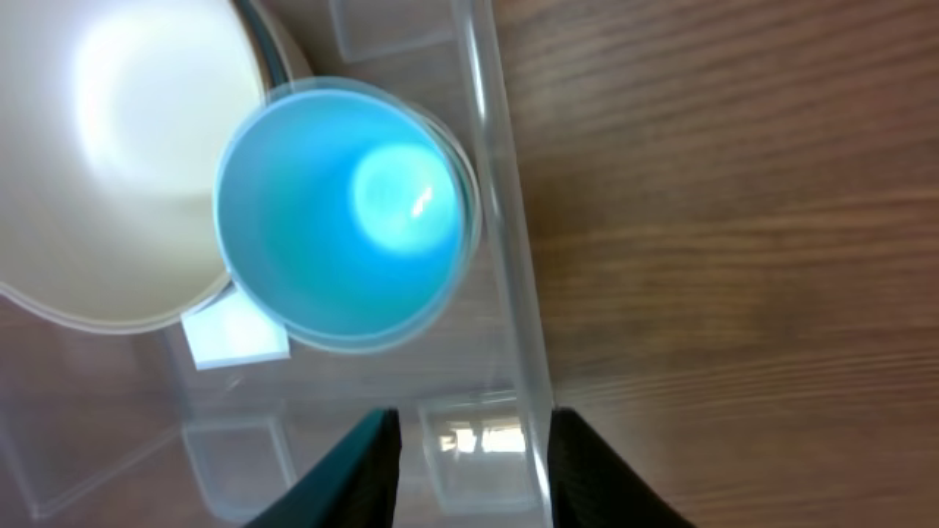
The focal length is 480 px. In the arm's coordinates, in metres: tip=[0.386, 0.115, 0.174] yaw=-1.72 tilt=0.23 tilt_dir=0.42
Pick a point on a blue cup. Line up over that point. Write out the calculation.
Blue cup: pixel (370, 235)
Going straight down, the gripper lands at: (507, 250)
Offset right in the picture ≈ -0.061 m
Offset up in the picture ≈ 0.017 m
Picture right, in the arm's axes = (cos(yaw), sin(yaw)) = (cos(-1.72), sin(-1.72)) = (-0.149, -0.989)
Picture up, in the arm's axes = (-sin(yaw), cos(yaw)) = (0.989, -0.149)
Move = offset right * picture right + offset up * picture up = -0.061 * (-0.149, -0.989) + 0.017 * (0.989, -0.149) = (0.026, 0.058) m
Goal = tip + move = (0.386, 0.115) + (0.026, 0.058) = (0.412, 0.173) m
Length of the move = sqrt(0.026^2 + 0.058^2) = 0.064 m
Lined up before the move (within 0.02 m)? 0.064 >= 0.02, so no
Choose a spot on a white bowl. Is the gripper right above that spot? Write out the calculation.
White bowl: pixel (138, 75)
Going straight down, the gripper lands at: (507, 250)
Offset right in the picture ≈ -0.192 m
Offset up in the picture ≈ 0.093 m
Picture right, in the arm's axes = (cos(yaw), sin(yaw)) = (cos(-1.72), sin(-1.72)) = (-0.149, -0.989)
Picture up, in the arm's axes = (-sin(yaw), cos(yaw)) = (0.989, -0.149)
Move = offset right * picture right + offset up * picture up = -0.192 * (-0.149, -0.989) + 0.093 * (0.989, -0.149) = (0.121, 0.176) m
Goal = tip + move = (0.386, 0.115) + (0.121, 0.176) = (0.507, 0.291) m
Length of the move = sqrt(0.121^2 + 0.176^2) = 0.214 m
Lined up (within 0.02 m)? 0.214 >= 0.02, so no
